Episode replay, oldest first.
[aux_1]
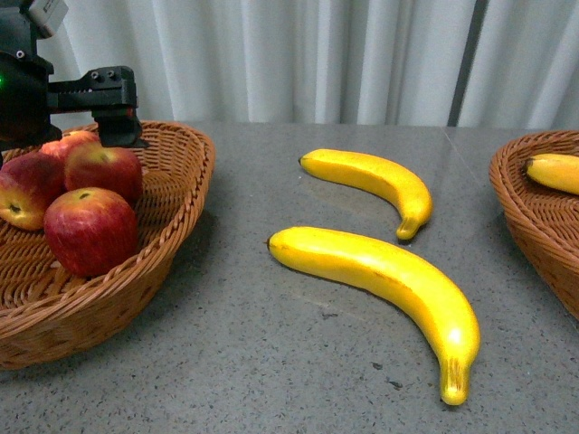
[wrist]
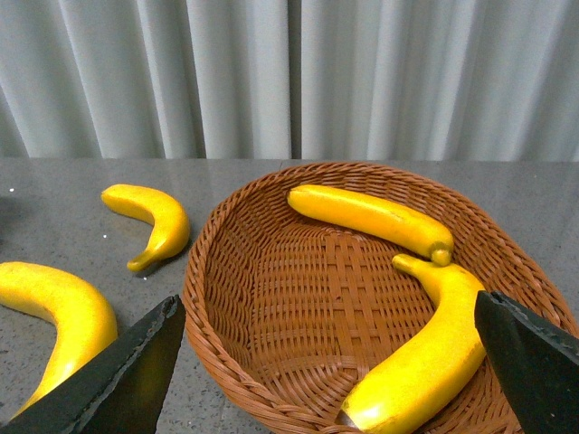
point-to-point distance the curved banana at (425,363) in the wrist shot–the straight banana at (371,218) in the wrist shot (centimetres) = 18.4
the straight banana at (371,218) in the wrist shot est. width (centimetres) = 4.0
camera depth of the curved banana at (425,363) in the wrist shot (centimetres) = 20.6
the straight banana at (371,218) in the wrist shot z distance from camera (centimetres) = 36.9
